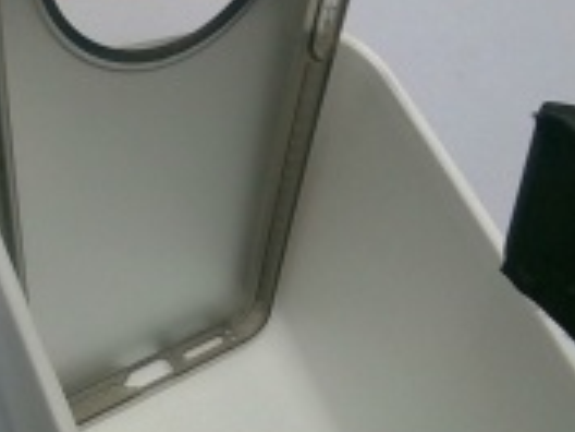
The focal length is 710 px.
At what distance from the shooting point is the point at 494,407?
6.47 inches

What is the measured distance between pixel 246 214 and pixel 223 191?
15 millimetres

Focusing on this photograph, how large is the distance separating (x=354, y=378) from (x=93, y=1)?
0.173 meters

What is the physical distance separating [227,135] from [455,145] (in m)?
0.155

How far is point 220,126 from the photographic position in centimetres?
16.2

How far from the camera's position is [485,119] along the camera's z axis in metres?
0.312

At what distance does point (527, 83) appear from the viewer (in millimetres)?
333

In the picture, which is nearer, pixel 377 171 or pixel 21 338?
pixel 21 338

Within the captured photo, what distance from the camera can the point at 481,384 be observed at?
166 millimetres

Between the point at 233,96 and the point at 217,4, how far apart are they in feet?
0.477

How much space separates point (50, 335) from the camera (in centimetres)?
16.9

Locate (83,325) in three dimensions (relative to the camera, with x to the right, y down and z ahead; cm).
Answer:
(-5.2, 2.8, 17.5)

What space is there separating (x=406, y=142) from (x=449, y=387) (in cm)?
5.7

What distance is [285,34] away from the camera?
15.7 centimetres

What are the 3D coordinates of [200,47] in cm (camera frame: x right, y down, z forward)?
(-1.8, -3.4, 14.3)

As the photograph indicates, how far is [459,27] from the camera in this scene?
33.5 centimetres

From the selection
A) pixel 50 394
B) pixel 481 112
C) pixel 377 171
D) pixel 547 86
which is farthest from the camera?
pixel 547 86

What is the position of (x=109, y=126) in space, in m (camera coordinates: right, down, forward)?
(-0.036, -0.018, 0.138)

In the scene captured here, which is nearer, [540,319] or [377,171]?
[540,319]

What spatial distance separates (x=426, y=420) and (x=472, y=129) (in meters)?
0.154

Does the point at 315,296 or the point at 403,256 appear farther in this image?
the point at 315,296

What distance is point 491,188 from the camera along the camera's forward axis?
29.5 centimetres

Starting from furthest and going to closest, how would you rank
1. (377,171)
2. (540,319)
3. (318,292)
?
1. (318,292)
2. (377,171)
3. (540,319)
